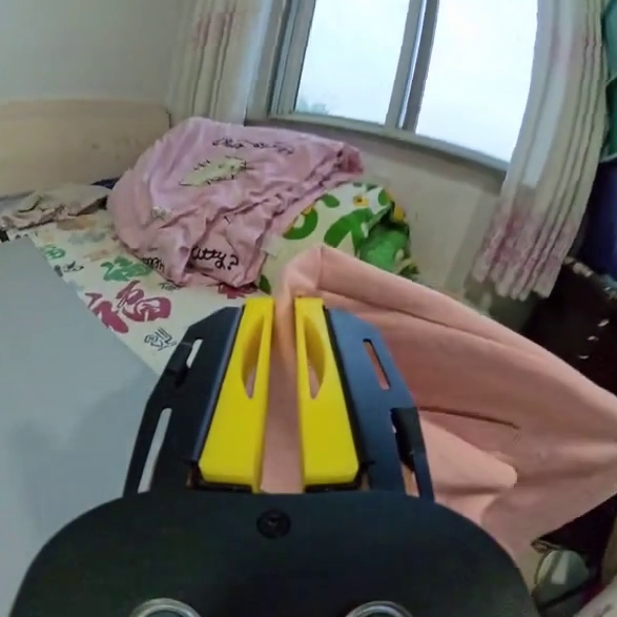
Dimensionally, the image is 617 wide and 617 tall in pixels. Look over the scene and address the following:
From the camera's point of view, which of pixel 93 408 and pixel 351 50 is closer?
pixel 93 408

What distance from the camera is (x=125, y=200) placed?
49.54 inches

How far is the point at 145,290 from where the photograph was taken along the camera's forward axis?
97.3 centimetres

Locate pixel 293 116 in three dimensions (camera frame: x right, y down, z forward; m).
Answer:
(-0.090, -1.504, 2.023)

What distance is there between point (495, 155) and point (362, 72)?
111.9cm

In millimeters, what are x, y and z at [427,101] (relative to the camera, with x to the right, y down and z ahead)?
(834, -1367, 1613)

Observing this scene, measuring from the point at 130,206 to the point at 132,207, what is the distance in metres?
0.023

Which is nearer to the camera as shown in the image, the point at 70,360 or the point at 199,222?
the point at 70,360

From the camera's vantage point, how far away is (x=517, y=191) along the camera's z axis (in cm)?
121.9

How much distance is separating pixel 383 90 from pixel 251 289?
174.8cm

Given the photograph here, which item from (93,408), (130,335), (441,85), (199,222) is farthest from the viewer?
(441,85)

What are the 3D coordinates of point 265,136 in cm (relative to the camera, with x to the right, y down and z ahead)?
(-21.4, -90.5, 138.4)

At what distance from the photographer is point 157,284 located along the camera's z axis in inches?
40.69

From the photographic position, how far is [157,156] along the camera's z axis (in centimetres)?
134.6

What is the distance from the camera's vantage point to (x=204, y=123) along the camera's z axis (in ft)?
4.928

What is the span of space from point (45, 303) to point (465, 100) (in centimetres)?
244.6

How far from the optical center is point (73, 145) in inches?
68.55

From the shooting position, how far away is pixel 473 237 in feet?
5.177

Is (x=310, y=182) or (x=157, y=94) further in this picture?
(x=157, y=94)

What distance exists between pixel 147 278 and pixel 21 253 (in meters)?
0.728

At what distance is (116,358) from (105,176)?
2.387 metres

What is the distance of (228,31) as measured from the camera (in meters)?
1.616

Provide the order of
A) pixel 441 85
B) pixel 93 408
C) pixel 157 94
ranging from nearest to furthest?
pixel 93 408
pixel 441 85
pixel 157 94
